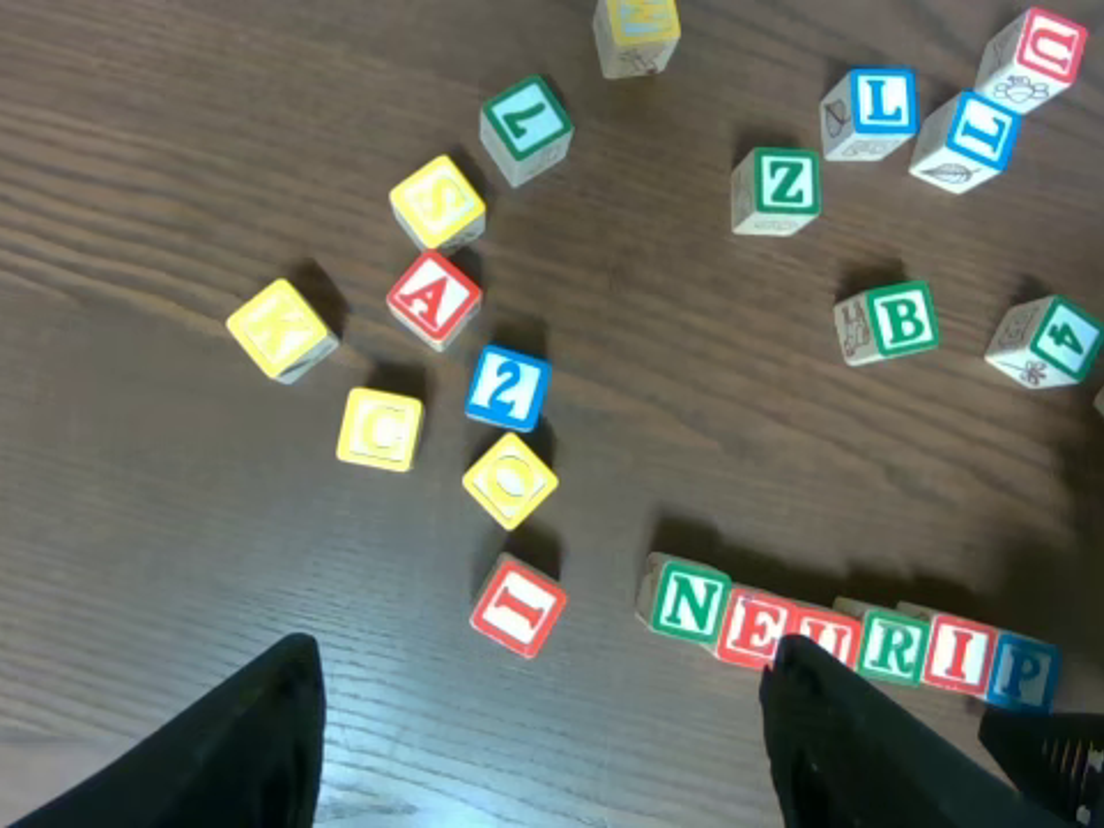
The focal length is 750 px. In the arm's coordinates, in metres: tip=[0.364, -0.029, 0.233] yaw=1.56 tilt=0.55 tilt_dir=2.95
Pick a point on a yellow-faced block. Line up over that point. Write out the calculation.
Yellow-faced block: pixel (511, 481)
Spot straight below the gripper: (475, 537)
Error right in the image ≈ 0.014 m
Error up in the image ≈ 0.024 m
Image right, in the arm's axes = (cos(yaw), sin(yaw)) = (cos(1.56), sin(1.56)) = (0.011, 1.000)
Image up, in the arm's axes = (-sin(yaw), cos(yaw)) = (-1.000, 0.011)
Move = error right × image right + error up × image up = 0.014 × (0.011, 1.000) + 0.024 × (-1.000, 0.011) = (-0.024, 0.014) m
New position = tip + move = (0.364, -0.029) + (-0.024, 0.014) = (0.340, -0.015) m
Length of the move = √((-0.024)² + 0.014²) = 0.028 m
Lined up before the move (within 0.02 m)? 0.028 ≥ 0.02, so no
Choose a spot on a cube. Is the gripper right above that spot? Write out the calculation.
Cube: pixel (1047, 343)
Spot straight below the gripper: (475, 537)
Error right in the image ≈ 0.252 m
Error up in the image ≈ 0.089 m
Image right, in the arm's axes = (cos(yaw), sin(yaw)) = (cos(1.56), sin(1.56)) = (0.011, 1.000)
Image up, in the arm's axes = (-sin(yaw), cos(yaw)) = (-1.000, 0.011)
Move = error right × image right + error up × image up = 0.252 × (0.011, 1.000) + 0.089 × (-1.000, 0.011) = (-0.086, 0.253) m
New position = tip + move = (0.364, -0.029) + (-0.086, 0.253) = (0.278, 0.224) m
Length of the move = √((-0.086)² + 0.253²) = 0.267 m
Lined up (within 0.02 m)? 0.267 ≥ 0.02, so no
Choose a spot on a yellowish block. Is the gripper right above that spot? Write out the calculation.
Yellowish block: pixel (438, 205)
Spot straight below the gripper: (475, 537)
Error right in the image ≈ -0.019 m
Error up in the image ≈ 0.139 m
Image right, in the arm's axes = (cos(yaw), sin(yaw)) = (cos(1.56), sin(1.56)) = (0.011, 1.000)
Image up, in the arm's axes = (-sin(yaw), cos(yaw)) = (-1.000, 0.011)
Move = error right × image right + error up × image up = -0.019 × (0.011, 1.000) + 0.139 × (-1.000, 0.011) = (-0.139, -0.017) m
New position = tip + move = (0.364, -0.029) + (-0.139, -0.017) = (0.225, -0.046) m
Length of the move = √((-0.139)² + (-0.017)²) = 0.140 m
Lined up (within 0.02 m)? 0.140 ≥ 0.02, so no
